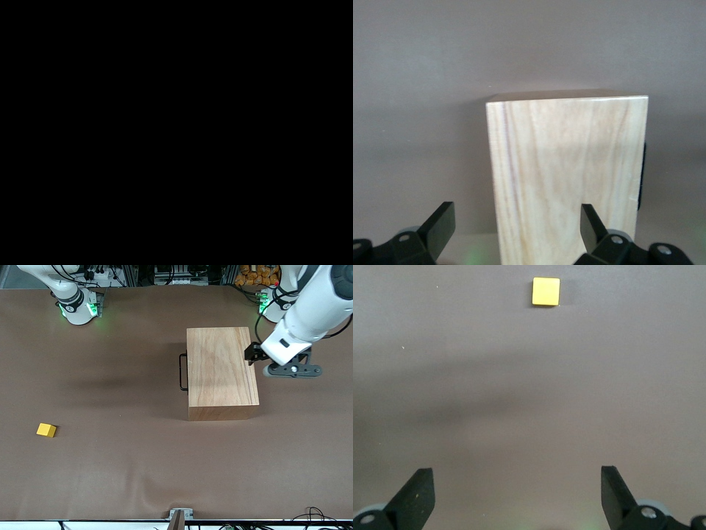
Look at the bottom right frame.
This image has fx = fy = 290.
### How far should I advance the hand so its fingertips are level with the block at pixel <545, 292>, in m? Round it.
0.40 metres

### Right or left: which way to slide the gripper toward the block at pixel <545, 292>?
Right

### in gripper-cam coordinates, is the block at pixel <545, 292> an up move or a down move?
Up

